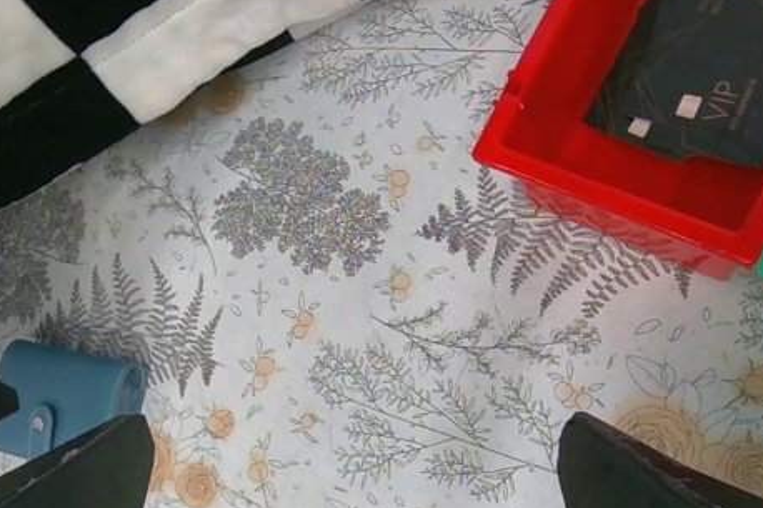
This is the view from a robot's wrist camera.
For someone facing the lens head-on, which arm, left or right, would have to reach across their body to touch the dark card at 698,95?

right

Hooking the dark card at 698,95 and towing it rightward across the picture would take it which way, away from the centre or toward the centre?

away from the centre

